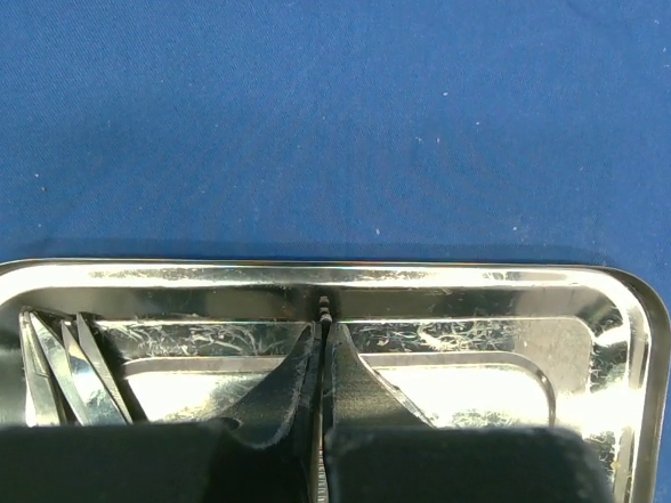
Measured from the camera, the spot at pixel (x=630, y=156) is fifteen centimetres away.
Between the spot at pixel (x=168, y=464) and the spot at pixel (x=239, y=297), the object deeper in the scene is the spot at pixel (x=239, y=297).
The actual distance between the spot at pixel (x=256, y=151) and the spot at pixel (x=110, y=456) is close to twelve centimetres.
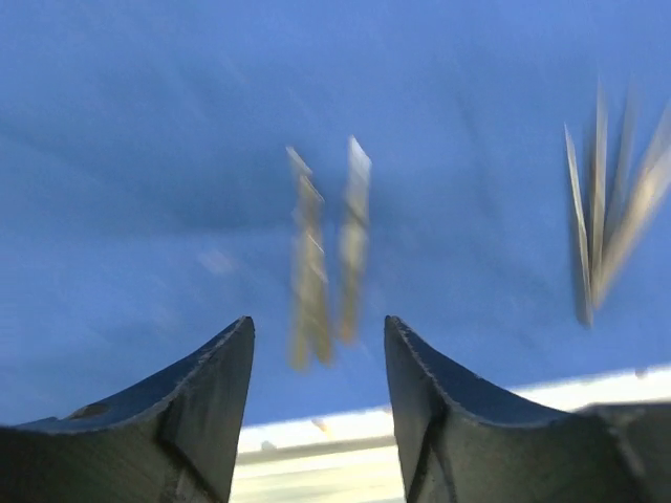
Measured from the camera, the spot at pixel (x=199, y=406) is nine centimetres away.
Between the spot at pixel (x=416, y=191) and the spot at pixel (x=364, y=36), the object deeper in the scene is the spot at pixel (x=416, y=191).
The actual distance between the spot at pixel (x=199, y=406) and the spot at pixel (x=364, y=36) is close to seventeen centimetres.
